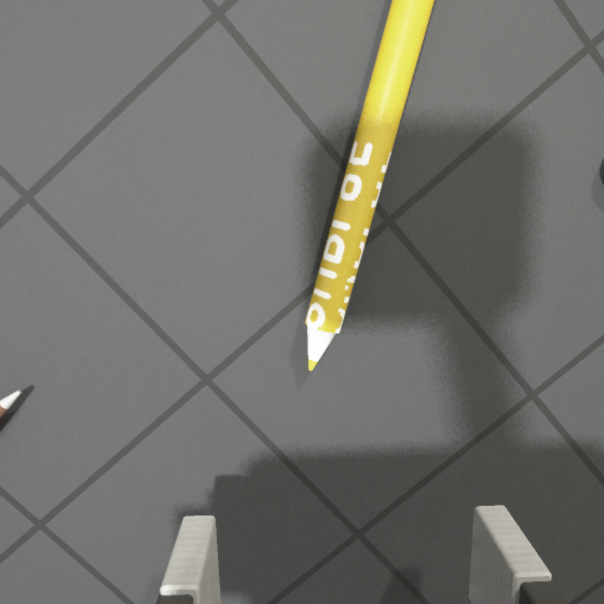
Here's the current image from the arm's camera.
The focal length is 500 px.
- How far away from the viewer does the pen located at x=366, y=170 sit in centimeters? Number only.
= 10.1
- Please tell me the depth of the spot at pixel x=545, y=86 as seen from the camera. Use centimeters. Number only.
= 10.7
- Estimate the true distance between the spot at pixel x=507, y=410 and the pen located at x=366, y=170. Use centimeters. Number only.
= 6.8
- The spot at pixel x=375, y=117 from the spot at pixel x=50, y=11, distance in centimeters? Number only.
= 6.8
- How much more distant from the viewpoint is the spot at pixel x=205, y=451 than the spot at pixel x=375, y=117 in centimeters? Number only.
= 2.1
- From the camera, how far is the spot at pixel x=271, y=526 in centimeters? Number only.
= 12.4
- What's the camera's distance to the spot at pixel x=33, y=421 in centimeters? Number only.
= 11.6
